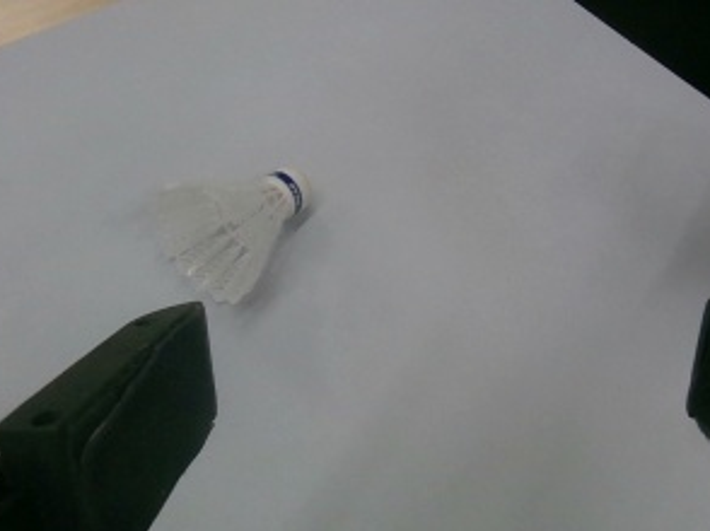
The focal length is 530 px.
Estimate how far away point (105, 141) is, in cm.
29.0
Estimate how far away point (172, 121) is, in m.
0.306
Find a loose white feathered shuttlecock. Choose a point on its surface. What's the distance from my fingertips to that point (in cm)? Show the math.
Where the fingertips would meet: pixel (444, 324), depth: about 11.4 cm
Loose white feathered shuttlecock: pixel (237, 228), depth: about 27.5 cm
Forward = object depth - fingertip depth = 27.5 - 11.4 = 16.1 cm
Right of the fingertips: about -9.4 cm
Down from the fingertips: about -4.0 cm
Straight-line distance = sqrt(forward^2 + right^2 + down^2) = sqrt(16.1^2 + (-9.4)^2 + (-4.0)^2) = 19.1 cm
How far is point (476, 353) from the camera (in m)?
0.290
